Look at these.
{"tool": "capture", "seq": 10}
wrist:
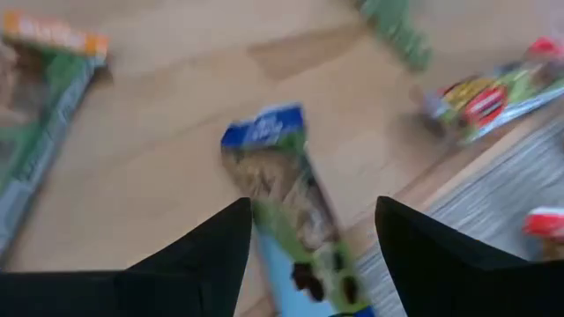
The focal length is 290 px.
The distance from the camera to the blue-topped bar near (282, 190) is 123 millimetres.
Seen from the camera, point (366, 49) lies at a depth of 191 millimetres.
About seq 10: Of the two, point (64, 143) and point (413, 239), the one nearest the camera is point (413, 239).
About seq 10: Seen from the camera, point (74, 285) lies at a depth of 36 millimetres.
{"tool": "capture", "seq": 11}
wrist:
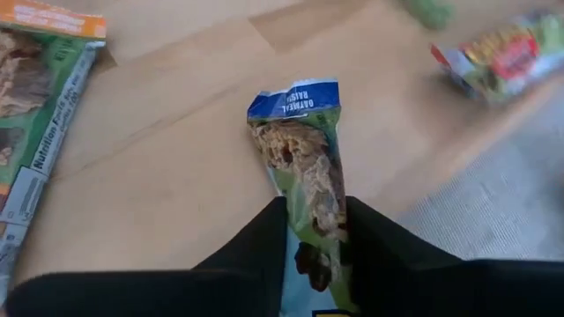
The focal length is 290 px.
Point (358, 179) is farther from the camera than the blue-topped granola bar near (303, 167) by 29 millimetres.
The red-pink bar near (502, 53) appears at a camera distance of 143 millimetres.
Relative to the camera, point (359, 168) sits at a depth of 130 millimetres.
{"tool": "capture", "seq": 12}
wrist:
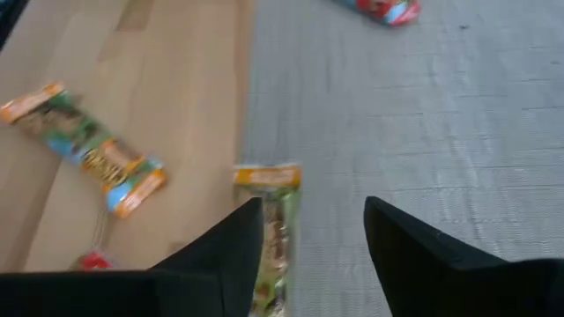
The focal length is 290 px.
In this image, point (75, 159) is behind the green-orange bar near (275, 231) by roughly 26 millimetres.
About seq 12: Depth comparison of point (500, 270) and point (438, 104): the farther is point (438, 104).
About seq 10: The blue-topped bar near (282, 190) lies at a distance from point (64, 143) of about 100 millimetres.
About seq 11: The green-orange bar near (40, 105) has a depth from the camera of 112 millimetres.
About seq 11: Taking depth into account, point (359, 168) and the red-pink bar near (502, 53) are 96 millimetres apart.
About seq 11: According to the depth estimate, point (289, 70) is 151 millimetres from the camera.
